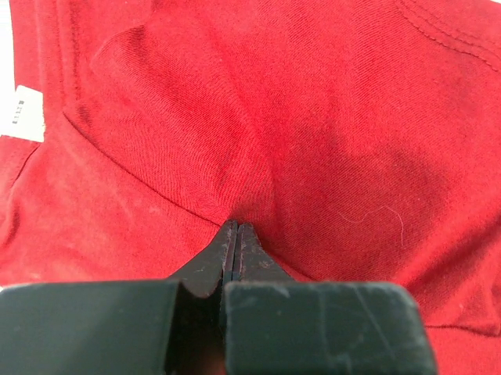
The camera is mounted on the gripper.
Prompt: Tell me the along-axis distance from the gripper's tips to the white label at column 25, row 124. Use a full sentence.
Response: Moving straight along its axis, the tool tip reaches the level of the white label at column 25, row 124 after 1.8 inches.

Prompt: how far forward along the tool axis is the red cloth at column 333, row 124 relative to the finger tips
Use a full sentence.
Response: Only counting the approach direction, the red cloth is forward of the fingertip plane by 0.8 inches.

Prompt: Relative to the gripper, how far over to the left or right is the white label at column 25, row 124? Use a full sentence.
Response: Centering the tool tip on the white label at column 25, row 124 calls for a sideways translation of 4.4 inches to the left.

